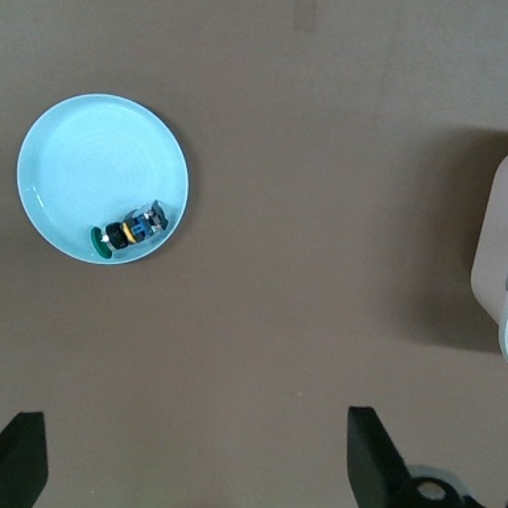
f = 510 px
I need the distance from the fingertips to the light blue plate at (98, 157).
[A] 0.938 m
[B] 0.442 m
[B] 0.442 m

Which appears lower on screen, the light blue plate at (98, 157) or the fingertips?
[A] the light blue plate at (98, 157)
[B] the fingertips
[B] the fingertips

